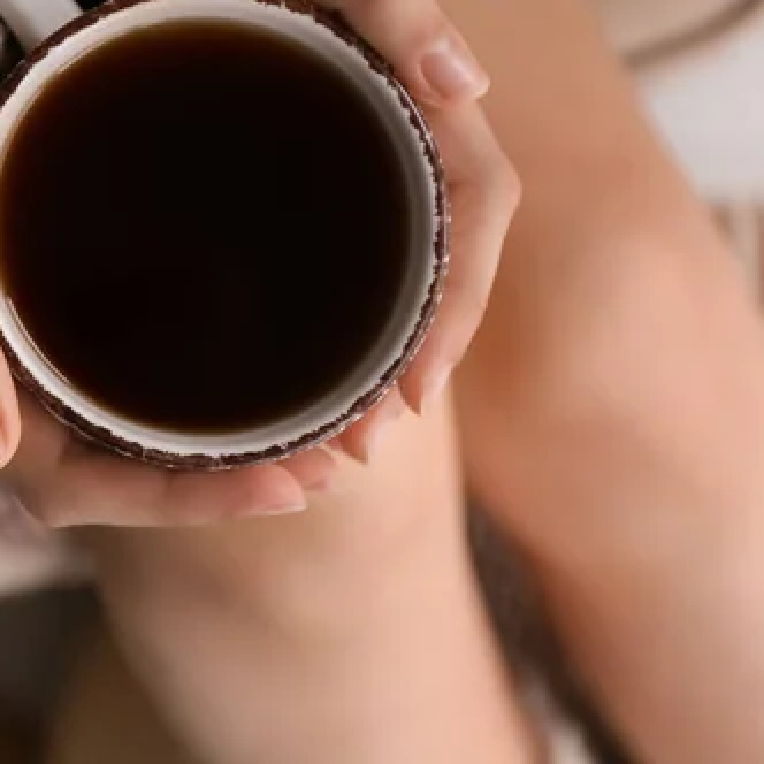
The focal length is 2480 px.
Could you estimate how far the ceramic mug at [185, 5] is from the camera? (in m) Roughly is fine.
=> approximately 0.44 m
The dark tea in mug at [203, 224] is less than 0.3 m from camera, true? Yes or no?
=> no
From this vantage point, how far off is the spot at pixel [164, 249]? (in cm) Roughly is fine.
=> approximately 46 cm
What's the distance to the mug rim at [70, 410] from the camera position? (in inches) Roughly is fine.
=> approximately 17 in
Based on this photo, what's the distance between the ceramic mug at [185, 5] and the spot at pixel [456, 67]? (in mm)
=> approximately 52 mm
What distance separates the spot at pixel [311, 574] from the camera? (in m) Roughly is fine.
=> approximately 0.52 m
